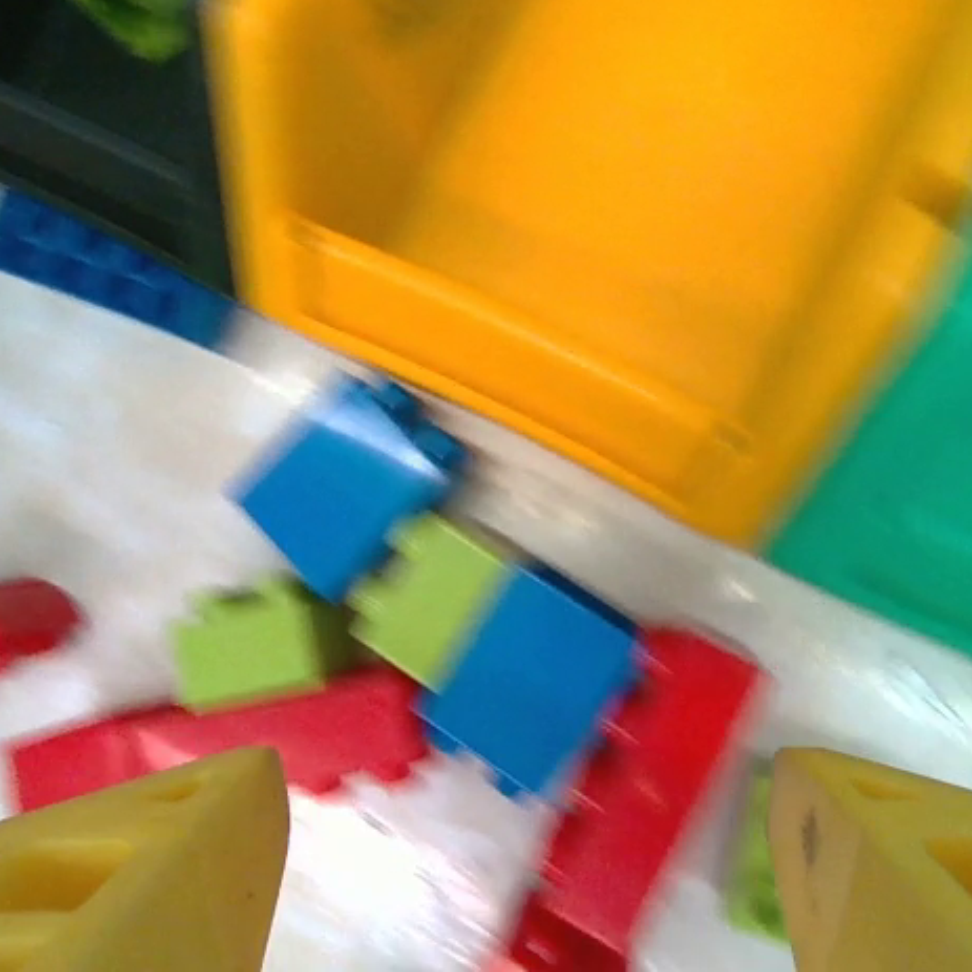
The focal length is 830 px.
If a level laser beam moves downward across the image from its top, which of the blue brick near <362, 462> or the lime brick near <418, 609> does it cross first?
The blue brick
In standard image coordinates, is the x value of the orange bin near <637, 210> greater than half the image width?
Yes
